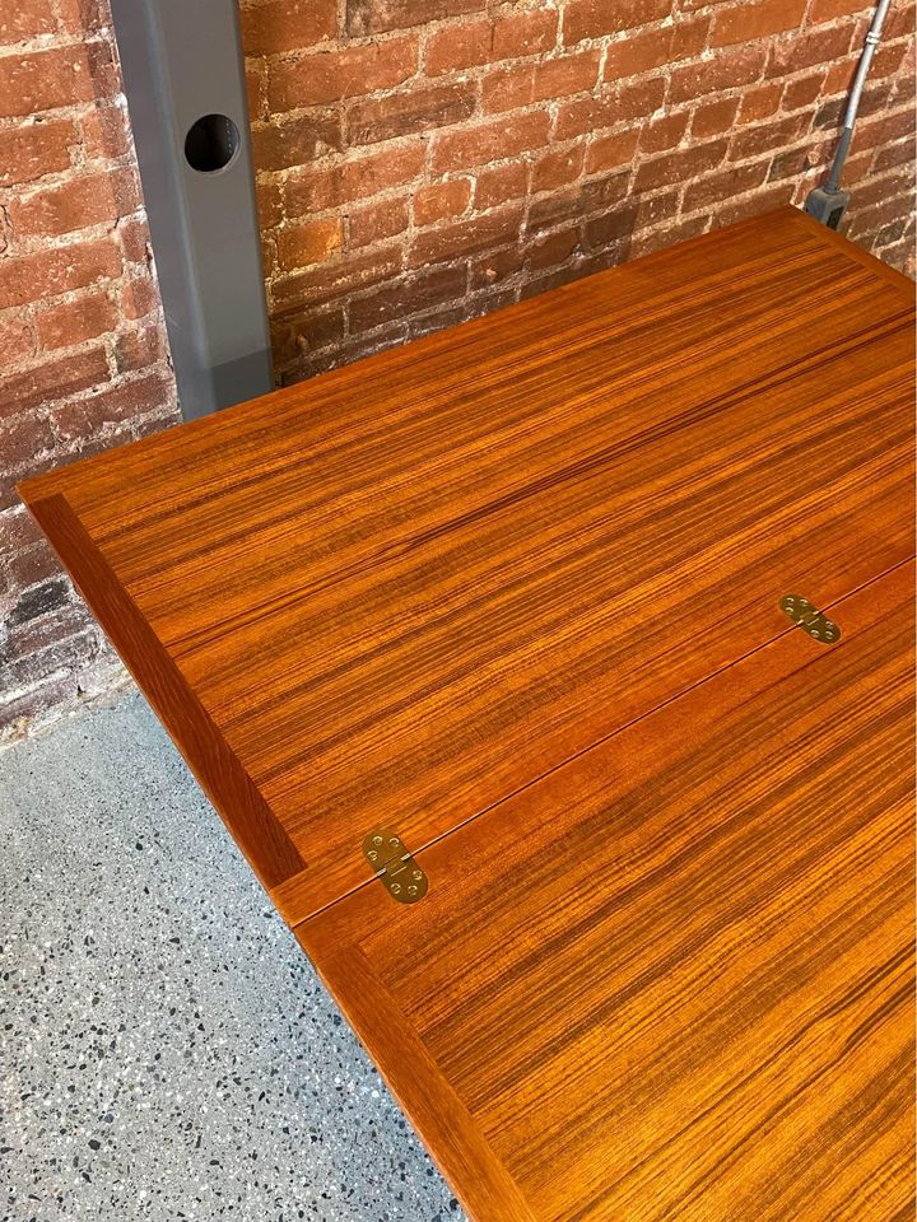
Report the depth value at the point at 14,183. Roughly 6.1 feet.
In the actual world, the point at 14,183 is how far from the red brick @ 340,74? It's about 1.4 feet.
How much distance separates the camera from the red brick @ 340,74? The depth is 6.6 feet.
